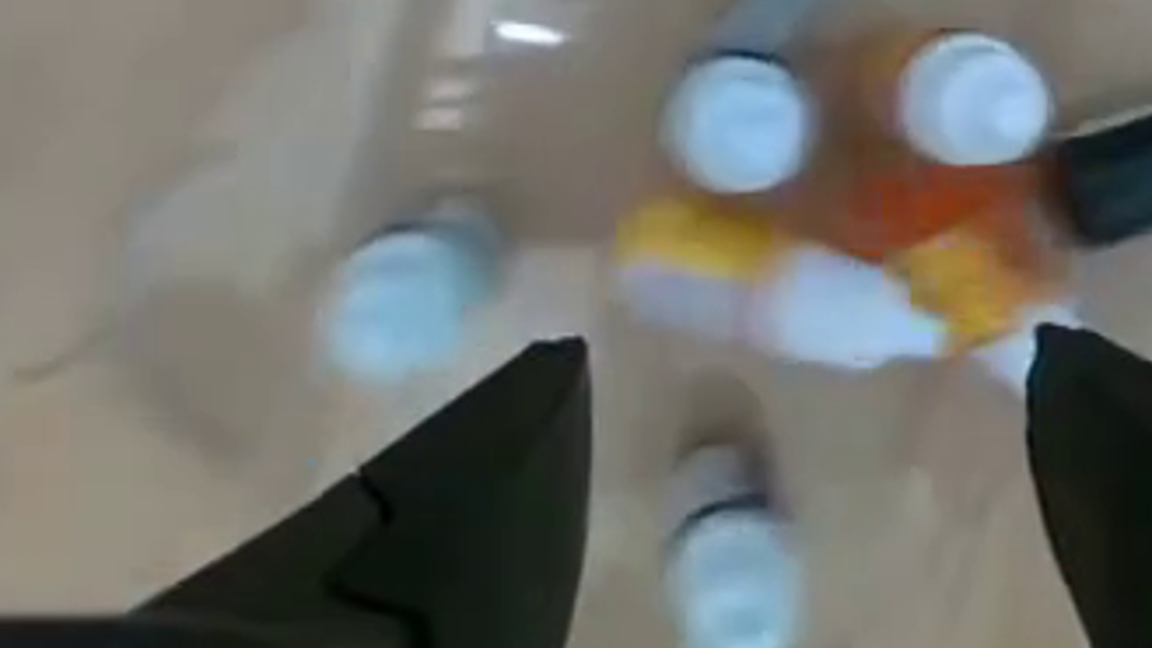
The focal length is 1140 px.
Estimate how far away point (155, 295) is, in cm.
18.2
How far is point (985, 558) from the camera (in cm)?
19.7
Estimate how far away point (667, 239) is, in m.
0.173
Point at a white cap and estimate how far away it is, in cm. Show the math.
Pixel: (971, 96)
Opposite edges: (899, 89), (1051, 114)
Size in pixels = √((1051 − 899)² + (114 − 89)²) = 154 px
Actual size ≈ 1.9 cm
Distance from the camera = focal length × actual size ÷ size in pixels = 1140 × 1.9 ÷ 154 = 14.1 cm
